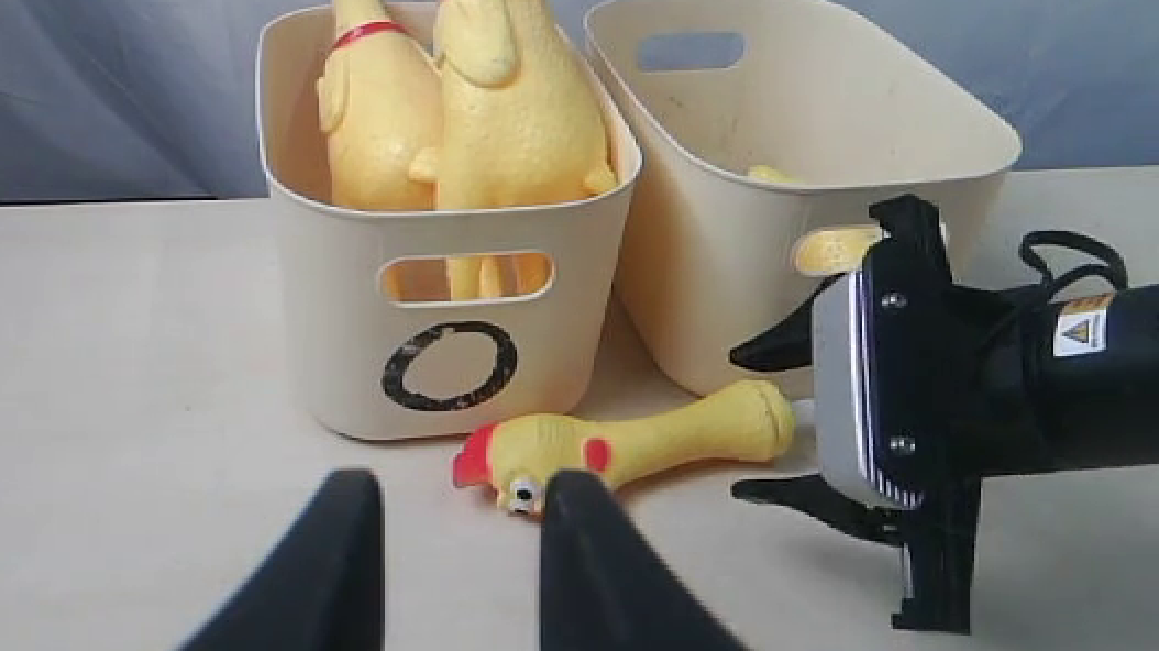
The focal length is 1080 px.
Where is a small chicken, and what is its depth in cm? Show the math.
Pixel: (744, 425)
Edge pixels: (456, 483), (790, 405)
Apparent size = sqrt((790 - 456)**2 + (483 - 405)**2) = 343 px
Physical size ~ 16.8 cm
Distance = focal length * physical size / apparent size = 1080 * 16.8 / 343 = 52.9 cm
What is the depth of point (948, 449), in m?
0.34
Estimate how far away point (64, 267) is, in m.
0.67
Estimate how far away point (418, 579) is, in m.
0.48
